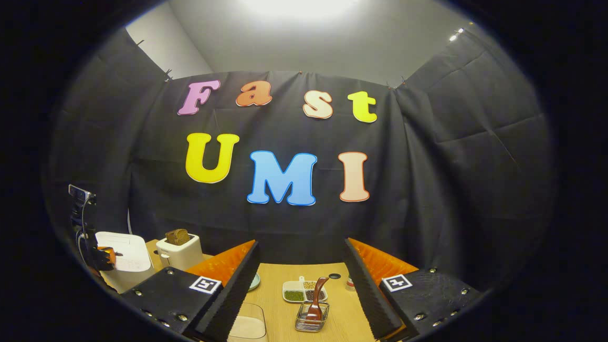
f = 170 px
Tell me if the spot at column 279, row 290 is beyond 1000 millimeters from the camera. No.
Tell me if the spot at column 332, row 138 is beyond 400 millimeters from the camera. Yes.
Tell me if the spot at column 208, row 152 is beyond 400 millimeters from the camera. Yes.
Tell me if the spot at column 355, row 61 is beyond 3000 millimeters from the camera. No.
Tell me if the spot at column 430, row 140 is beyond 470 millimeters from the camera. Yes.
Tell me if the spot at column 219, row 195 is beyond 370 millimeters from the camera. Yes.
